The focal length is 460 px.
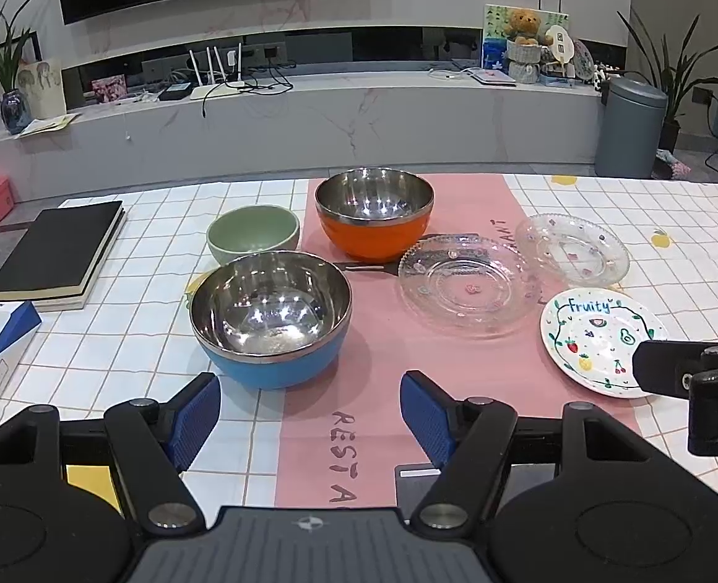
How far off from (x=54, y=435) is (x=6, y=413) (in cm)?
37.2

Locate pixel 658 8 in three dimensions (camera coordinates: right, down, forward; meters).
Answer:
(1.411, -1.235, 1.465)

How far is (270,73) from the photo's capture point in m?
1.593

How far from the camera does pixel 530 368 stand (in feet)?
1.249

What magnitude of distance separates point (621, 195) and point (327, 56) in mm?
1373

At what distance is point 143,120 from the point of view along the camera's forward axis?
1444 mm

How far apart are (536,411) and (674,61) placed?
216.4 centimetres

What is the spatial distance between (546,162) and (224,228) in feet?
5.149

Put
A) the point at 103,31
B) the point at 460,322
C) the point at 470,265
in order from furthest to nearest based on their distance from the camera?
the point at 103,31 → the point at 470,265 → the point at 460,322

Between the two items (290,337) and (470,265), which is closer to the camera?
(290,337)

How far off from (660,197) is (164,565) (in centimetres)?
80.8

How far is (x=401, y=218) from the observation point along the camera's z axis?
442 millimetres

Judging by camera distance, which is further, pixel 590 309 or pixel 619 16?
pixel 619 16

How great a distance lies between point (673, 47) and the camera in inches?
61.02

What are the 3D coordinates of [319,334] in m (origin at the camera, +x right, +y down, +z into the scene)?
(-0.032, 0.034, 0.368)

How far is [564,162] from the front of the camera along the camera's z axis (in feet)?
5.539

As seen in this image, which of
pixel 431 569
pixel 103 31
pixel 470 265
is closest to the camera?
pixel 431 569

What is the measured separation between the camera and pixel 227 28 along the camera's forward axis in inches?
59.00

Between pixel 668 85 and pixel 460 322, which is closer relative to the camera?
pixel 460 322

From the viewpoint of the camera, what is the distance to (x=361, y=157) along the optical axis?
1629 mm

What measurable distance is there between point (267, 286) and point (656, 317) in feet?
1.273

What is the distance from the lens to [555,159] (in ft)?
5.513

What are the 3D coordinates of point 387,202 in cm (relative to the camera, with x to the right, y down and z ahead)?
(3.3, -10.0, 51.5)
